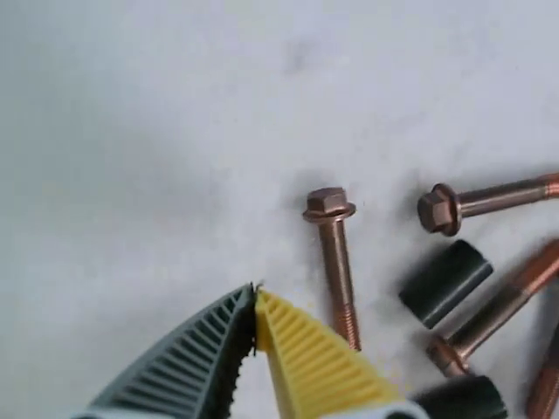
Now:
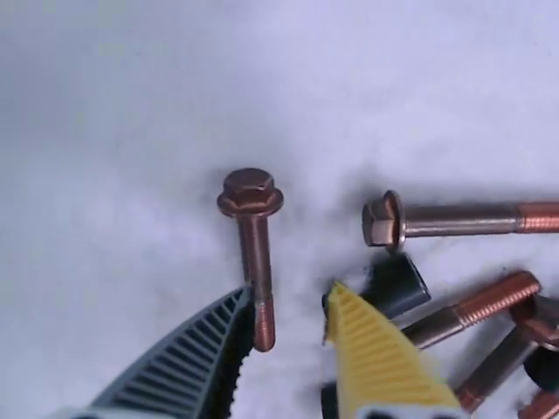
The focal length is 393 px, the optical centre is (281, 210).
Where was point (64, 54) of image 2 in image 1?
[168, 116]
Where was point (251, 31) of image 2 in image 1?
[311, 72]
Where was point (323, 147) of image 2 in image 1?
[379, 151]
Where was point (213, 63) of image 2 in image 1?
[284, 101]
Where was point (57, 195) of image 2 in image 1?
[160, 239]
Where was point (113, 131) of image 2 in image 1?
[208, 171]
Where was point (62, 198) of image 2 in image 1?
[164, 240]
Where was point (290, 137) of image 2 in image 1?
[351, 148]
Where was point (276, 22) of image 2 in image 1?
[329, 62]
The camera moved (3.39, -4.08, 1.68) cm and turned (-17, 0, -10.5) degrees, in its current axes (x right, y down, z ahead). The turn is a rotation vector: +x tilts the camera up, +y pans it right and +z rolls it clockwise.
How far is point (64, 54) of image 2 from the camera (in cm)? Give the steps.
In image 1: (168, 116)
Lens distortion: small
Corrected for the turn = (168, 116) rotated by (17, 0, 10.5) degrees = (186, -44)
Disparity in x = 186 - 64 = 122 px
Pixels from centre = 186 - 281 = -95 px
Depth = (focal length * move right - pixels from centre * move ahead) / disparity = (393 * 3.39 - (-95) * 1.68) / 122 = (1332.27 - (-159.6)) / 122 = 1491.87 / 122 = 12.2 cm
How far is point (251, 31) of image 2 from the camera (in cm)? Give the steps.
In image 1: (311, 72)
Lens distortion: small
Corrected for the turn = (311, 72) rotated by (17, 0, 10.5) degrees = (357, -69)
Disparity in x = 357 - 251 = 106 px
Pixels from centre = 357 - 281 = 76 px
Depth = (focal length * move right - pixels from centre * move ahead) / disparity = (393 * 3.39 - 76 * 1.68) / 106 = (1332.27 - 127.68) / 106 = 1204.59 / 106 = 11.4 cm
